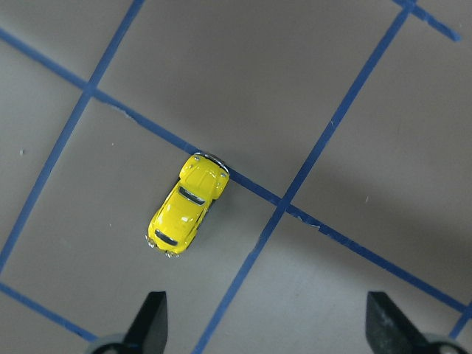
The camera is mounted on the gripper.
(1) In gripper-forward terms, how far away is the yellow beetle car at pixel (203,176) from the tips? [centimeters]
Solution: 16.0 centimetres
(2) Work out how much the end effector should move sideways and vertically to point at the yellow beetle car. [centimeters]
Solution: 4.4 centimetres left, 4.2 centimetres up
